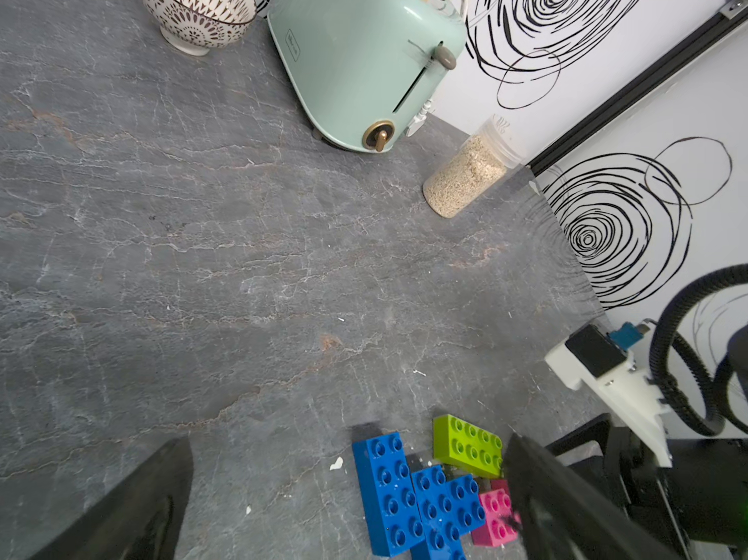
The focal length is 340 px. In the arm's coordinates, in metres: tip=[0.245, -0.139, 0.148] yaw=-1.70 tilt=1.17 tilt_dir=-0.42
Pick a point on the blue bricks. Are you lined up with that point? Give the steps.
Blue bricks: pixel (409, 502)
Going straight down, the gripper lands at: (207, 485)
Gap right in the picture ≈ 0.132 m
Gap up in the picture ≈ -0.007 m
Picture right, in the arm's axes = (cos(yaw), sin(yaw)) = (cos(-1.70), sin(-1.70)) = (-0.129, -0.992)
Picture up, in the arm's axes = (-sin(yaw), cos(yaw)) = (0.992, -0.129)
Move = gap right × picture right + gap up × picture up = 0.132 × (-0.129, -0.992) + (-0.007) × (0.992, -0.129) = (-0.024, -0.130) m
New position = tip + move = (0.245, -0.139) + (-0.024, -0.130) = (0.221, -0.269) m
Length of the move = √((-0.024)² + (-0.130)²) = 0.132 m
Lined up (within 0.02 m)? 0.132 ≥ 0.02, so no
